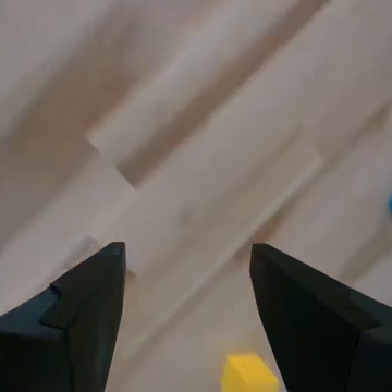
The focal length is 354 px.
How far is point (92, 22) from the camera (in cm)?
18.2
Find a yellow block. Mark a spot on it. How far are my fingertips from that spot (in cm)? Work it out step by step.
Where the fingertips would meet: pixel (195, 261), depth ≈ 11.0 cm
Yellow block: pixel (248, 373), depth ≈ 27.6 cm
Ahead = object depth - fingertip depth = 27.6 - 11.0 = 16.6 cm
Right of the fingertips ≈ 5.8 cm
Down from the fingertips ≈ 11.8 cm
Straight-line distance = sqrt(ahead^2 + right^2 + down^2) = sqrt(16.6^2 + 5.8^2 + 11.8^2) = 21.2 cm
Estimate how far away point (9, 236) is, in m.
0.199
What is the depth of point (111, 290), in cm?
8.5
